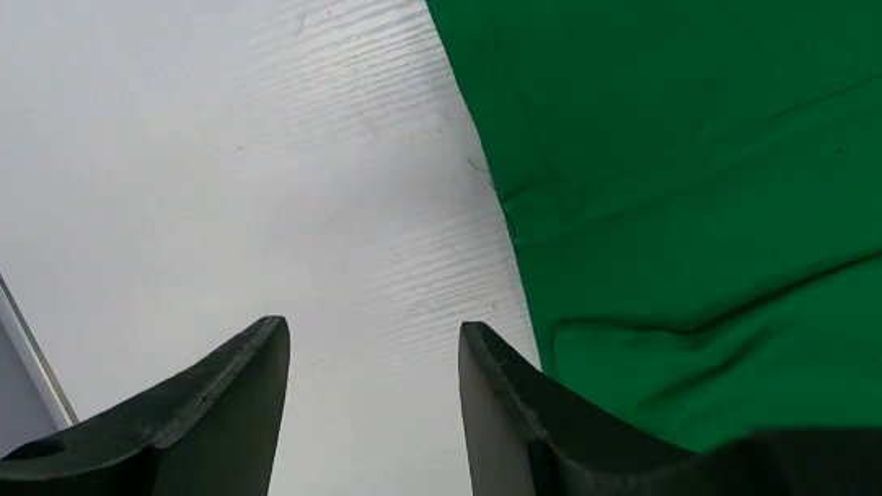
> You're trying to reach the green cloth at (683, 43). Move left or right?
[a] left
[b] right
b
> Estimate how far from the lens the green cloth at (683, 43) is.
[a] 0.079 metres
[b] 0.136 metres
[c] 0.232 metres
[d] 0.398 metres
c
